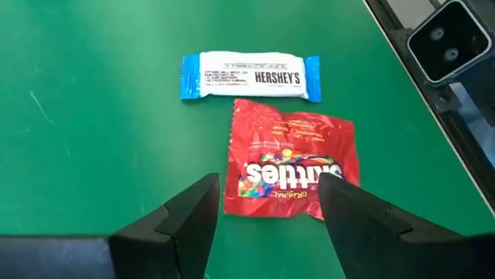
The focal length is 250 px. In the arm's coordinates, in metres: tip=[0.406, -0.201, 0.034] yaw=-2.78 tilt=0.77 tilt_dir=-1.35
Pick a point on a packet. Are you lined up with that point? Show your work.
Packet: at (289, 146)
Going straight down, the gripper lands at: (260, 198)
Error right in the picture ≈ 0.018 m
Error up in the picture ≈ 0.031 m
Picture right, in the arm's axes = (cos(yaw), sin(yaw)) = (cos(-2.78), sin(-2.78)) = (-0.935, -0.354)
Picture up, in the arm's axes = (-sin(yaw), cos(yaw)) = (0.354, -0.935)
Move = error right × picture right + error up × picture up = 0.018 × (-0.935, -0.354) + 0.031 × (0.354, -0.935) = (-0.006, -0.035) m
New position = tip + move = (0.406, -0.201) + (-0.006, -0.035) = (0.400, -0.236) m
Length of the move = √((-0.006)² + (-0.035)²) = 0.036 m
Lined up (within 0.02 m)? 0.036 ≥ 0.02, so no
